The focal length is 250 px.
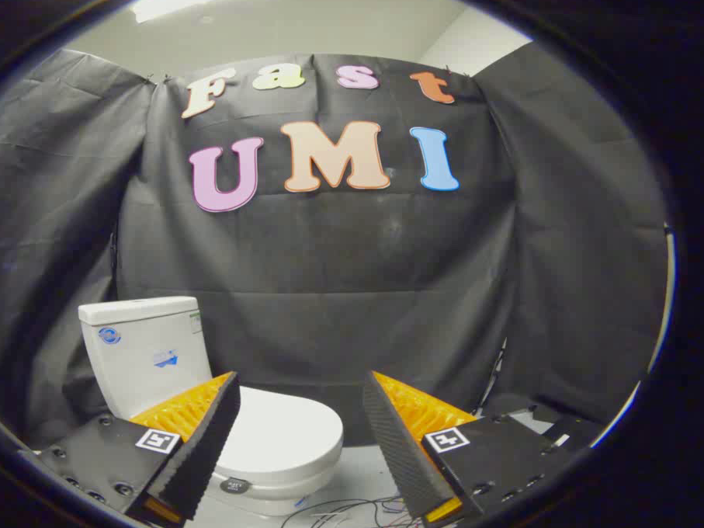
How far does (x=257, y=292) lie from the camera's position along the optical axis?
77.4cm

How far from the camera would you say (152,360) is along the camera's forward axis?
16.52 inches

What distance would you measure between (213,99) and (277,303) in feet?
3.30

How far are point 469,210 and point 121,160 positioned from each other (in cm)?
134.9

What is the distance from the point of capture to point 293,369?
2.521 feet

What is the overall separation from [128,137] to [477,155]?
141.1 cm

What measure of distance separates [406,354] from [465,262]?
418 millimetres

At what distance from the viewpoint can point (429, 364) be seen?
807 millimetres

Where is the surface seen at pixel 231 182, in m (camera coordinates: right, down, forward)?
(-0.395, -0.329, 0.754)

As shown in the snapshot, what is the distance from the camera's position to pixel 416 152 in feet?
2.60

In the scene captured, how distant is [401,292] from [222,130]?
0.94 metres

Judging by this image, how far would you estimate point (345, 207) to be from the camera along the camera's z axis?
0.78 meters

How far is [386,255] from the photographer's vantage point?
80.4cm

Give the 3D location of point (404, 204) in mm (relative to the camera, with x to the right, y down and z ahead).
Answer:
(176, -221, 799)

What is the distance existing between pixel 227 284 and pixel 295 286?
0.23m

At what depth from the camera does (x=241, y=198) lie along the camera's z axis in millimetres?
755

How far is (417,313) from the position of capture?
0.82 m

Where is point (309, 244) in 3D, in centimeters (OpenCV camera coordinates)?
(-13.2, -7.2, 78.5)
